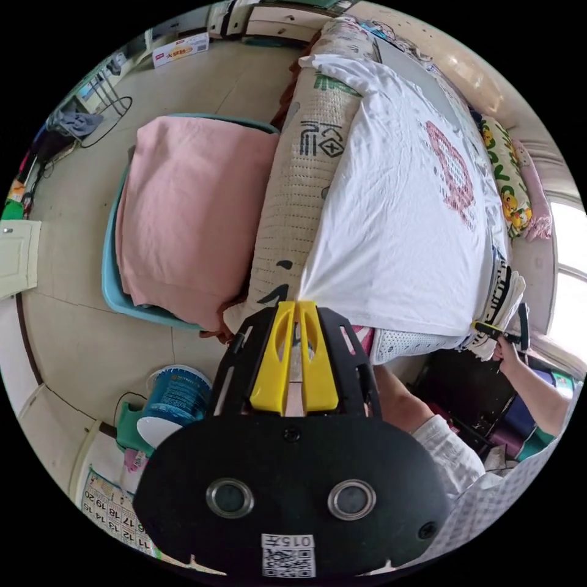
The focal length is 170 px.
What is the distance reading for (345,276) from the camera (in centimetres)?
22.0

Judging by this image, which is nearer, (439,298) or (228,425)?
(228,425)

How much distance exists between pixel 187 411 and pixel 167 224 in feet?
2.171

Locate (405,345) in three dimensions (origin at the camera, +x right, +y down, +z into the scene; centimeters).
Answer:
(20.6, 8.8, 27.7)

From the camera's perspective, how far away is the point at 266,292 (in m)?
0.235

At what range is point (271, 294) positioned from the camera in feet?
0.760

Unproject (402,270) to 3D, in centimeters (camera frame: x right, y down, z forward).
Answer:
(17.3, -4.6, 24.5)

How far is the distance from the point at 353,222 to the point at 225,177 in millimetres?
248

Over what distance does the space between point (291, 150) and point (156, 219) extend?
0.895ft

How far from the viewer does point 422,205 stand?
23.9 cm

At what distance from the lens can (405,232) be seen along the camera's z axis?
235mm

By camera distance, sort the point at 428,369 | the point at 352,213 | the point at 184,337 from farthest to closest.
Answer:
the point at 428,369
the point at 184,337
the point at 352,213

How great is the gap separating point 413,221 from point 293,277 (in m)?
0.231

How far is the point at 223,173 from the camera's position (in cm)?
25.4

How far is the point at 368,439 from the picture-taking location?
0.140ft

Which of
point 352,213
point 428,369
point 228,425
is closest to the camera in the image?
point 228,425

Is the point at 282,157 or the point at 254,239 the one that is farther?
the point at 254,239

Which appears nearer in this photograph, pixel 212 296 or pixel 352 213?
pixel 352 213

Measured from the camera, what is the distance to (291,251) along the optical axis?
8.59 inches

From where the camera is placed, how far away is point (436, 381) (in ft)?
3.915

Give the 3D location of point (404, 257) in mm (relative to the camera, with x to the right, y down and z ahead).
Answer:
(177, -68, 242)

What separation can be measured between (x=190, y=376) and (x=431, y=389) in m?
1.959

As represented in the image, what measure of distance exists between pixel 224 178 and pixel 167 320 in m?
0.371
